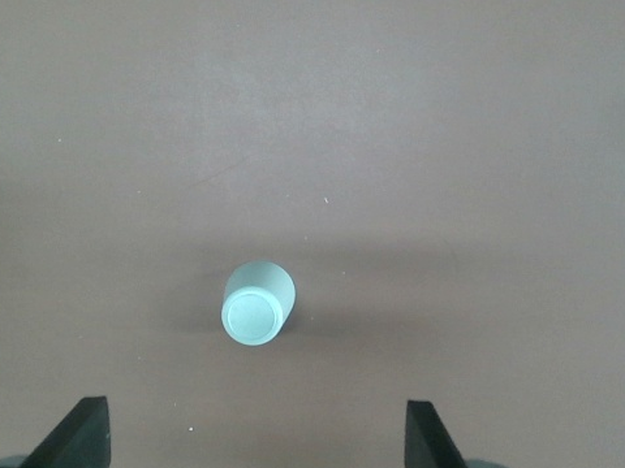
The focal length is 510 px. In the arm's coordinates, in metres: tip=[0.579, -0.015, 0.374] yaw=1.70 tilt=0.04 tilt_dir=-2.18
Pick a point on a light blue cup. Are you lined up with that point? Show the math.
Light blue cup: at (259, 293)
Going straight down, the gripper lands at: (292, 252)
Gap right in the picture ≈ -0.027 m
Gap up in the picture ≈ -0.024 m
Picture right, in the arm's axes = (cos(yaw), sin(yaw)) = (cos(1.70), sin(1.70)) = (-0.129, 0.992)
Picture up, in the arm's axes = (-sin(yaw), cos(yaw)) = (-0.992, -0.129)
Move = gap right · picture right + gap up · picture up = -0.027 · (-0.129, 0.992) + (-0.024) · (-0.992, -0.129) = (0.027, -0.024) m
Target = tip + move = (0.579, -0.015) + (0.027, -0.024) = (0.606, -0.039) m
Length of the move = √(0.027² + (-0.024)²) = 0.036 m
Lined up (within 0.02 m)? 0.036 ≥ 0.02, so no
